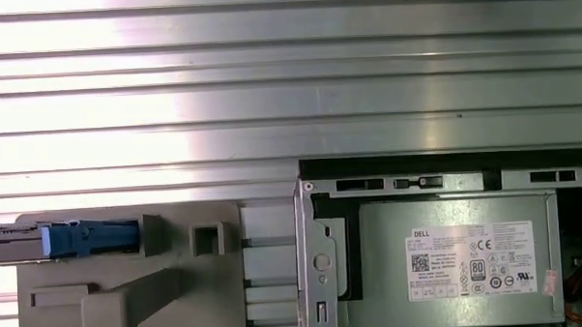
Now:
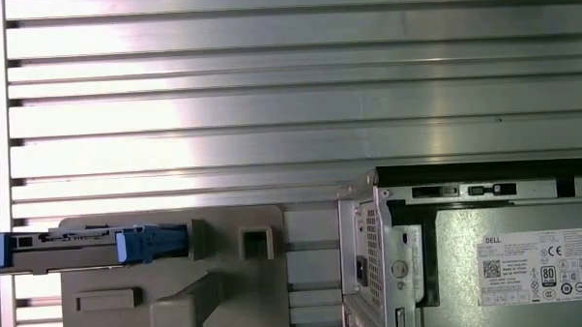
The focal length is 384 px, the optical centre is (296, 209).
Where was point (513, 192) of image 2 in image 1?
[440, 185]
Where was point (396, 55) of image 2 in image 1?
[355, 51]
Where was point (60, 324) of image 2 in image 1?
[16, 320]
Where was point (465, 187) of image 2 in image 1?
[390, 180]
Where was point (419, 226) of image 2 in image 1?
[342, 220]
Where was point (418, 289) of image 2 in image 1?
[340, 283]
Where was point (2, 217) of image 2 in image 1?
out of view
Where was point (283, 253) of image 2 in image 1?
[239, 249]
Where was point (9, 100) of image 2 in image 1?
out of view
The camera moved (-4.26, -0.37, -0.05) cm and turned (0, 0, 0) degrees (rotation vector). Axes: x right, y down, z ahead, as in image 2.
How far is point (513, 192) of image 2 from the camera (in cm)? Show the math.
Same point in image 1: (440, 185)
Lens distortion: small
Corrected for the turn = (440, 185) rotated by (0, 0, 0) degrees = (440, 185)
Disparity in x = 440 - 513 = -73 px
Pixels from centre = 440 - 296 = 144 px
Depth = (focal length * move right - pixels from centre * move ahead) / disparity = (384 * (-4.26) - 144 * (-0.05)) / (-73) = (-1635.84 - (-7.2)) / (-73) = -1628.64 / (-73) = 22.3 cm
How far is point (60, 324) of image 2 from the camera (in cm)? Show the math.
Same point in image 1: (16, 320)
Lens distortion: small
Corrected for the turn = (16, 320) rotated by (0, 0, 0) degrees = (16, 320)
Disparity in x = 16 - 60 = -44 px
Pixels from centre = 16 - 296 = -280 px
Depth = (focal length * move right - pixels from centre * move ahead) / disparity = (384 * (-4.26) - (-280) * (-0.05)) / (-44) = (-1635.84 - 14) / (-44) = -1649.84 / (-44) = 37.5 cm
